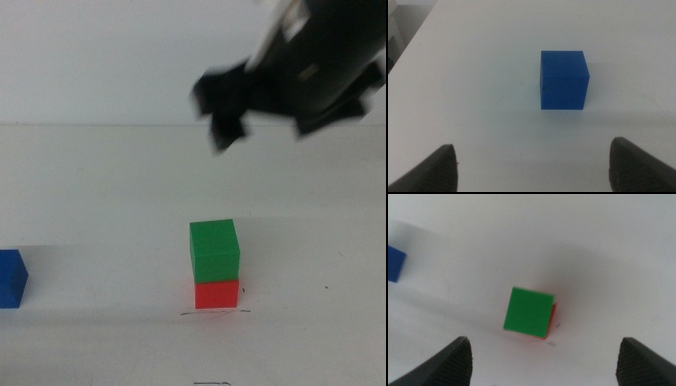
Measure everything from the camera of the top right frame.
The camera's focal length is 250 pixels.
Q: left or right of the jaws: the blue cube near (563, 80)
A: right
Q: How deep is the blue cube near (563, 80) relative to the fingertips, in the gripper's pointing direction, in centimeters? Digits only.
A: 14.6
